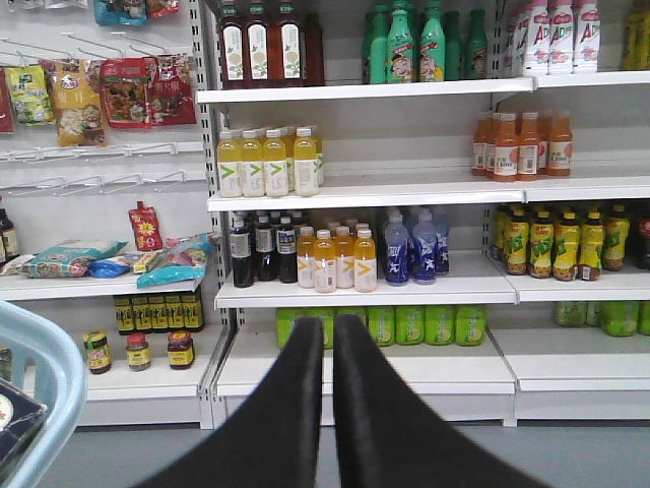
Which one is closer to the lens, pixel <338, 62> or pixel <442, 55>, in this image? Tell me briefly.

Pixel <442, 55> is nearer the lens.

In the actual world, pixel <338, 62> is how far from pixel <603, 229>? Tell me briefly.

The distance is about 0.95m.

How much distance separates the camera from pixel <433, 221>? Tell me briefly.

It's 1.55m away.

How far away does pixel <127, 383> sit from the point where this was shot? Tell me briefly.

About 1.54m from the camera.

What depth would a depth sensor at the camera report for pixel <347, 197>? Tell me briefly.

Pixel <347, 197> sits about 1.40m away.

From the camera's point of view, is pixel <382, 109> more than 3m away?

No.

Kindly provide the distance between pixel <442, 55> and pixel <382, 109>. Tell me briefly.

Just about 0.31m.

Pixel <603, 229> is how far from the camera? Tell me briefly.

1.51m from the camera.

